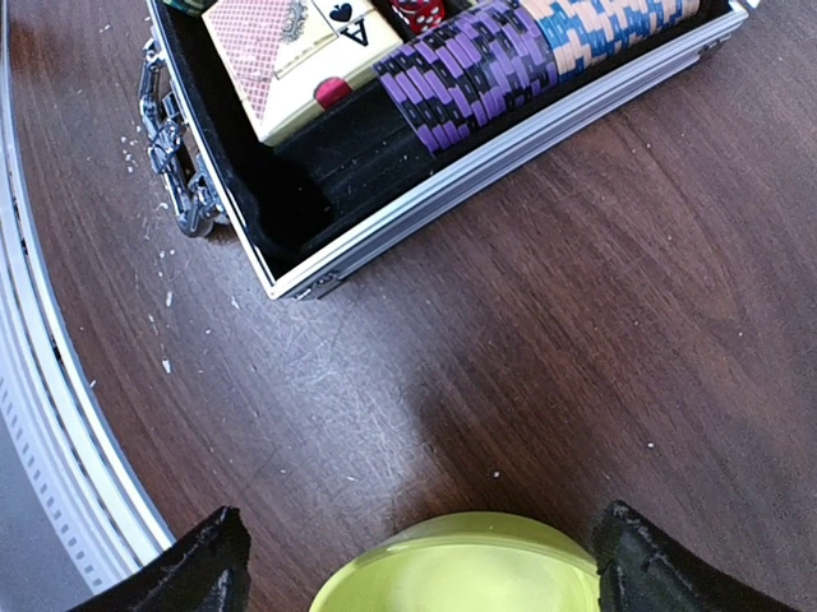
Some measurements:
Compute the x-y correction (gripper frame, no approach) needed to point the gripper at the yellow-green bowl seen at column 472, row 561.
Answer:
21 mm to the right, then 67 mm down
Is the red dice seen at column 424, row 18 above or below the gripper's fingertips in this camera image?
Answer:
above
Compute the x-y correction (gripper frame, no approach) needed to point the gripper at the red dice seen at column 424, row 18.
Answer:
2 mm to the right, then 131 mm up
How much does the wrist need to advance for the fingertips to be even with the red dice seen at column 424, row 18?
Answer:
114 mm
